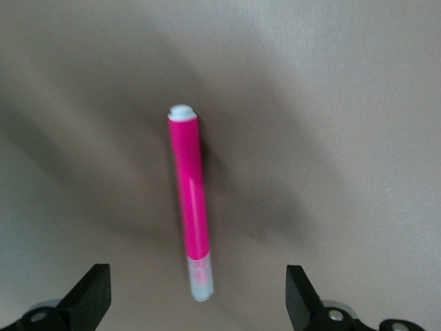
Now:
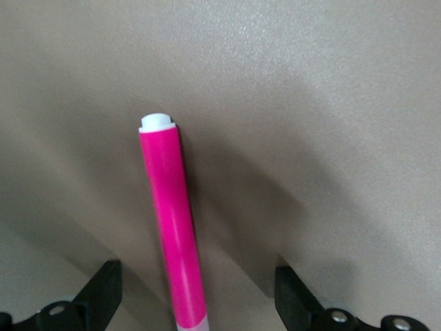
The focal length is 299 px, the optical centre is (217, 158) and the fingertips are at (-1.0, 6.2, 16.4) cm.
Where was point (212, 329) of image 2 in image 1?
[213, 265]
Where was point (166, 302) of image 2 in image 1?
[179, 237]
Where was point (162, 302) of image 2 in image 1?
[175, 237]
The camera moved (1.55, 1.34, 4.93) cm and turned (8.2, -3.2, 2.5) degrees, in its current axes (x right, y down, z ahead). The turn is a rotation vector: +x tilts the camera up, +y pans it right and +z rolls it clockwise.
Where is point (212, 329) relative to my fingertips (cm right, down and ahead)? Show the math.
Same point in image 1: (213, 265)
Lens distortion: small
With the camera's turn undone = (213, 265) rotated by (-8.2, 3.2, -2.5) degrees = (236, 316)
Parallax in x = 236 − 212 = 24 px
Pixels from centre = 236 − 217 = 19 px
Depth = (focal length × move right − pixels from centre × move ahead) / parallax = (299 × 1.55 − 19 × 4.93) / 24 = (463.45 − 93.67) / 24 = 369.78 / 24 = 15.4 cm
Right of the camera = (x − centre x) × depth / focal length = (212 − 217) × 15.4 / 299 = -0.3 cm
Down from the camera = (y − centre y) × depth / focal length = (329 − 158) × 15.4 / 299 = 8.8 cm
Offset = (right, down, depth) − fingertips = (-0.3, 8.8, 15.4) − (-1.0, 6.2, 16.4) = (0.7, 2.6, -1.0) cm
Between the fingers? no
